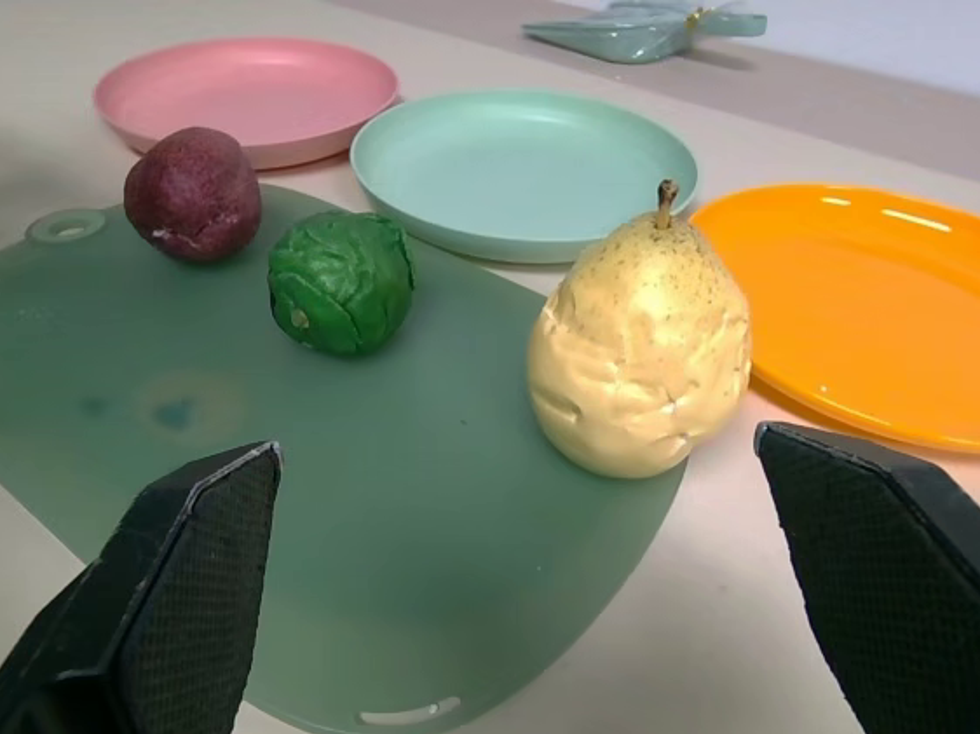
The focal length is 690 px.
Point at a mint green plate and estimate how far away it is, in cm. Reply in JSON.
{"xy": [504, 175], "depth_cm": 40.5}
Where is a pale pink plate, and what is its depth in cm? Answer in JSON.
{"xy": [295, 100], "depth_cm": 47.5}
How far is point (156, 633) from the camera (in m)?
0.062
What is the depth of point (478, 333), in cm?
29.9
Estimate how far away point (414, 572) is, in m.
0.213
